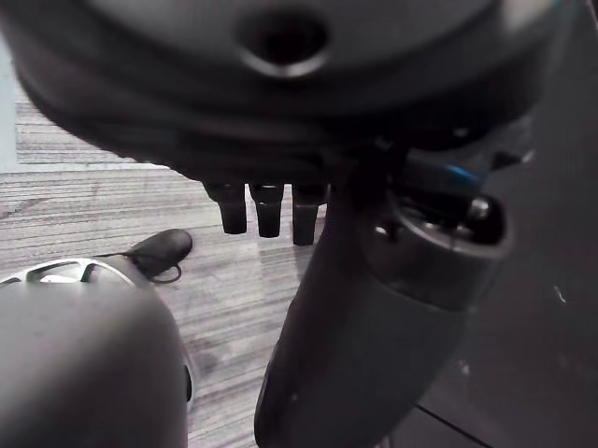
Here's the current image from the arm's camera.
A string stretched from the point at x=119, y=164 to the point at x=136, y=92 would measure 615 mm.
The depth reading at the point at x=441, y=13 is 36 mm.
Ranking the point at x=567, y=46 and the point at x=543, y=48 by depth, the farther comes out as the point at x=567, y=46.
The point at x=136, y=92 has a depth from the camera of 49 mm.
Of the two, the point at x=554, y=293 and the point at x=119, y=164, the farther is the point at x=119, y=164.
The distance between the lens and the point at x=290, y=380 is 88 mm.
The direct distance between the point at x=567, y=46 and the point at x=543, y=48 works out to 223 mm.
